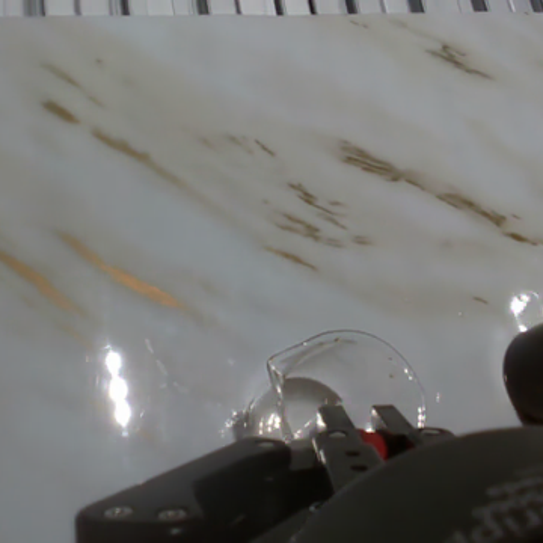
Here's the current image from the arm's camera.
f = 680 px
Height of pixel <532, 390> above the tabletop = 16 millimetres
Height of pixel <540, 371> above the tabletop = 26 millimetres
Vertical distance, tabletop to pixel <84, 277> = 0 millimetres
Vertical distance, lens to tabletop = 315 millimetres
